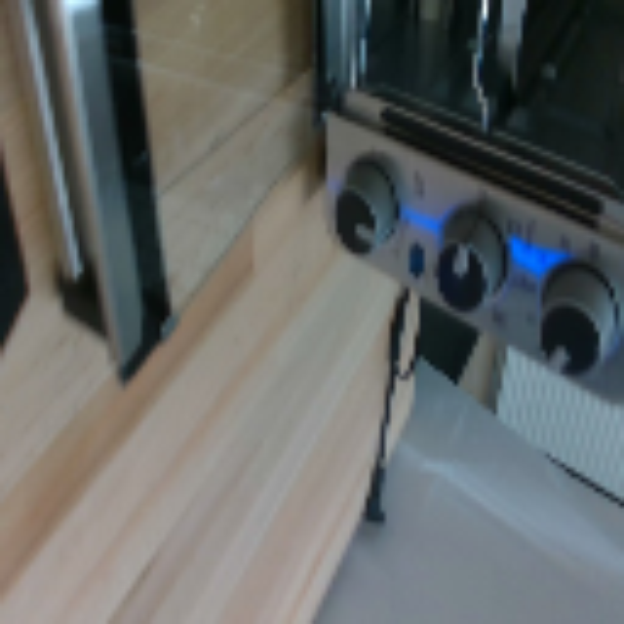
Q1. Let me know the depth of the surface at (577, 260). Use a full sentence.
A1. The camera sees the surface at (577, 260) at a depth of 312 mm.

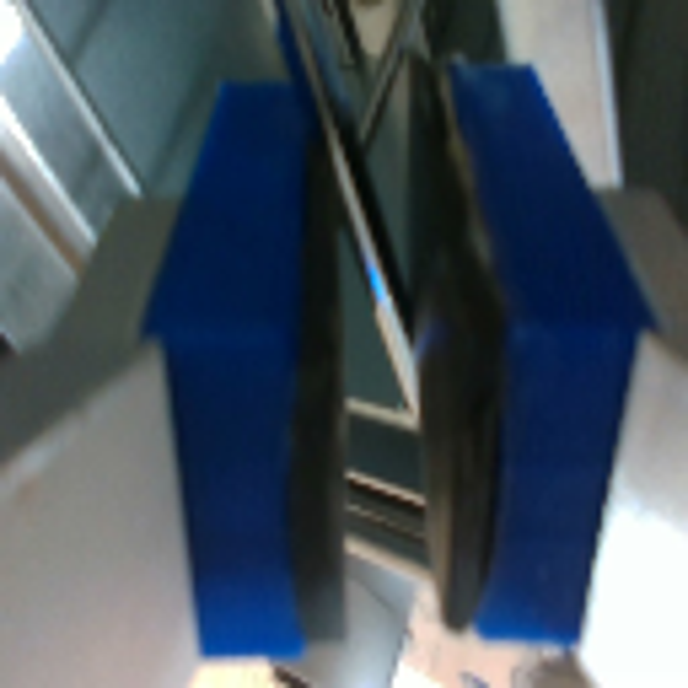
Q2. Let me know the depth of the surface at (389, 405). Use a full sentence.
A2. The camera sees the surface at (389, 405) at a depth of 137 mm.

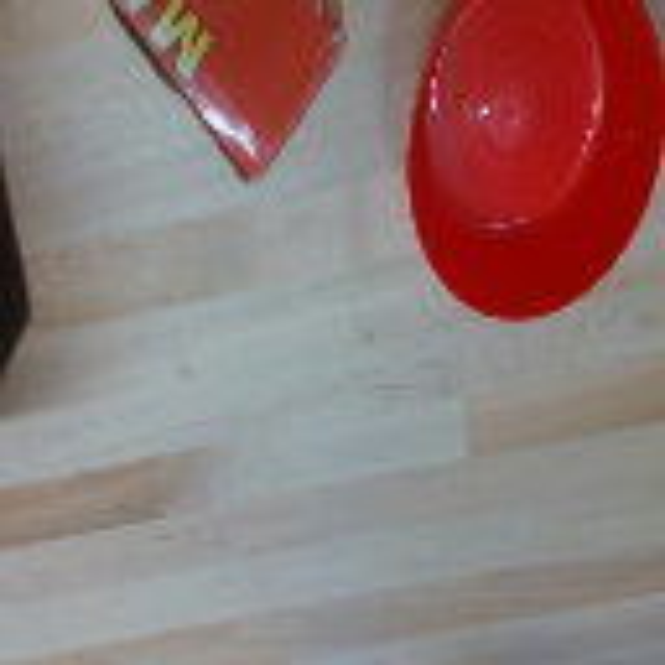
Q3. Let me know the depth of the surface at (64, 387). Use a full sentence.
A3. The camera sees the surface at (64, 387) at a depth of 394 mm.

